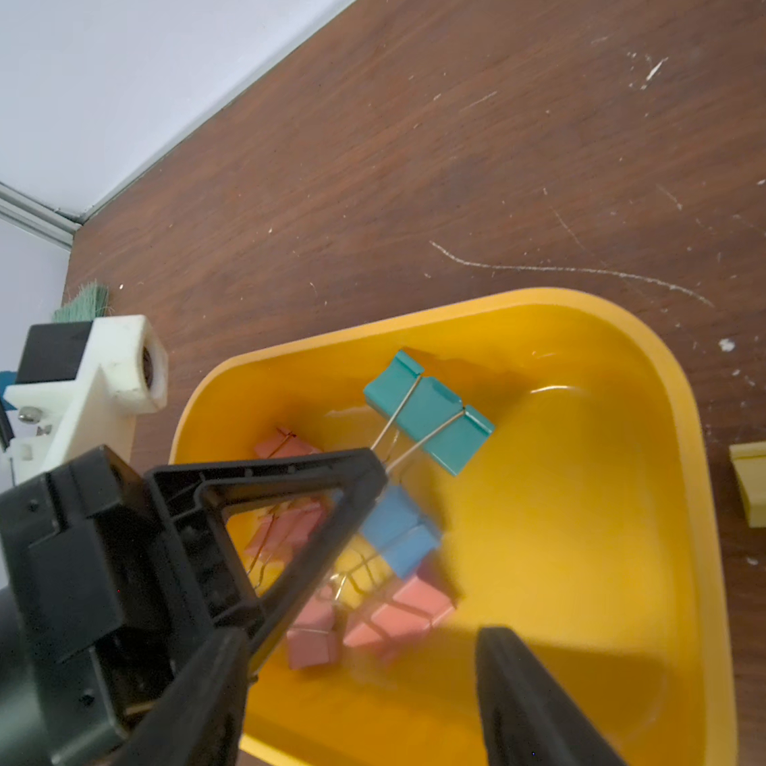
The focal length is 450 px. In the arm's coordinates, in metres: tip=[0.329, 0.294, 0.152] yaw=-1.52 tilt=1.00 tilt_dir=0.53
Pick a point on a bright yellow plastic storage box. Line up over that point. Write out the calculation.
Bright yellow plastic storage box: pixel (575, 513)
Spot straight below the gripper: (523, 623)
Gap right in the image ≈ 0.027 m
Gap up in the image ≈ 0.041 m
Image right, in the arm's axes = (cos(yaw), sin(yaw)) = (cos(-1.52), sin(-1.52)) = (0.051, -0.999)
Image up, in the arm's axes = (-sin(yaw), cos(yaw)) = (0.999, 0.051)
Move = gap right * image right + gap up * image up = 0.027 * (0.051, -0.999) + 0.041 * (0.999, 0.051) = (0.042, -0.025) m
Target = tip + move = (0.329, 0.294) + (0.042, -0.025) = (0.371, 0.269) m
Distance to move = sqrt(0.042^2 + (-0.025)^2) = 0.049 m
Lined up already (within 0.02 m)? 0.049 >= 0.02, so no
